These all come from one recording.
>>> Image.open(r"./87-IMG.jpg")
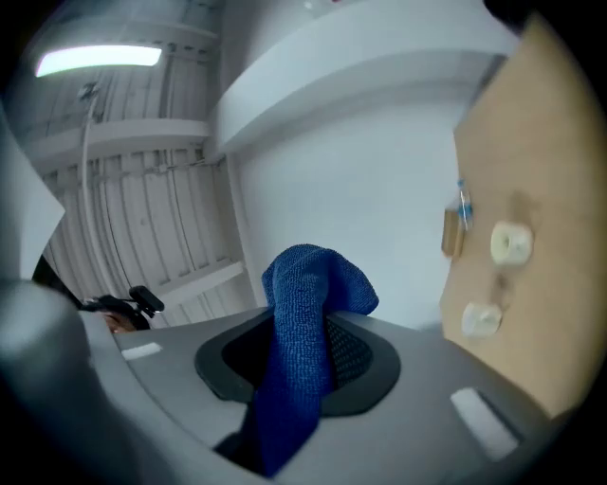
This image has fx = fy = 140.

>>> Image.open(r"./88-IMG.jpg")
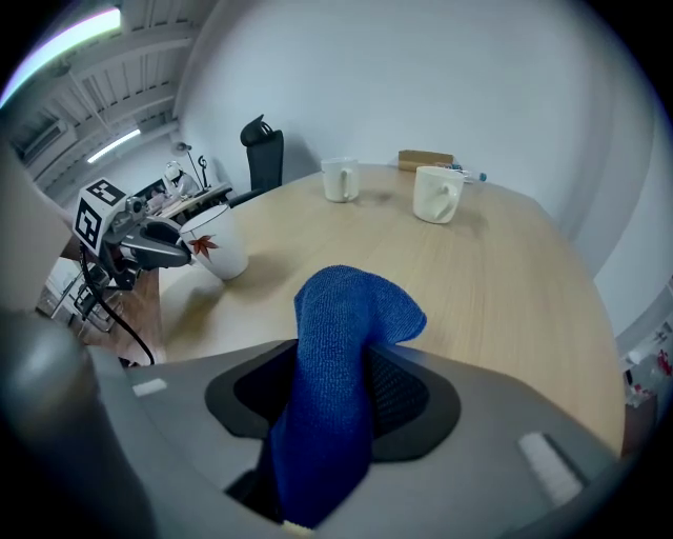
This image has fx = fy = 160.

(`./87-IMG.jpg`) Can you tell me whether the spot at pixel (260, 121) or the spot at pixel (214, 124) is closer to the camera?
The spot at pixel (260, 121)

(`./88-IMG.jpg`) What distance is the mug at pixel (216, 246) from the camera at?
Approximately 18.0 cm

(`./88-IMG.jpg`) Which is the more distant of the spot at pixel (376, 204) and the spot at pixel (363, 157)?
The spot at pixel (363, 157)

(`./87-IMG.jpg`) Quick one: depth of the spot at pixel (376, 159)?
Approximately 71.3 cm

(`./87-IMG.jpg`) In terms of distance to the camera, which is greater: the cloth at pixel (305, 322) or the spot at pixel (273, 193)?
The spot at pixel (273, 193)

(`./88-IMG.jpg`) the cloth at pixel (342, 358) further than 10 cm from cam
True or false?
False

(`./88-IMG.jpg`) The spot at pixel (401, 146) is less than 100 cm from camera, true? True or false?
True

